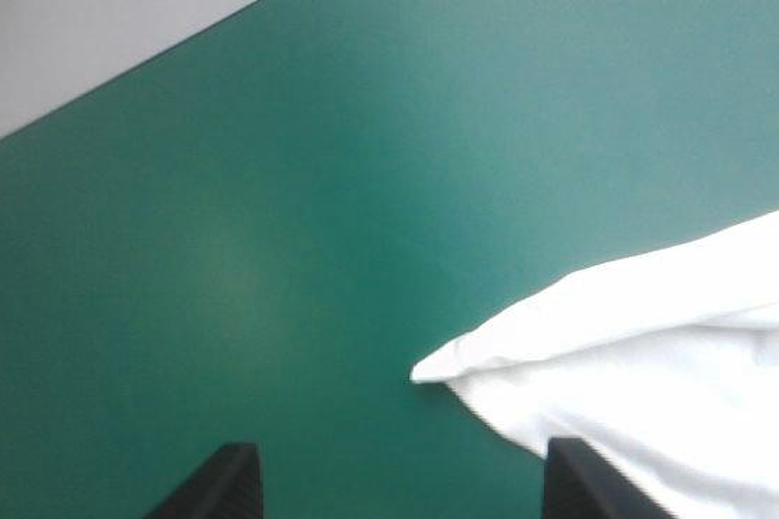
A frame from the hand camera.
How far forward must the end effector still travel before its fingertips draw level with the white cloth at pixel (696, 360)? 19 centimeters.
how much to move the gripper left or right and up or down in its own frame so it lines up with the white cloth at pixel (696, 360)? Right 14 centimeters / down 7 centimeters.
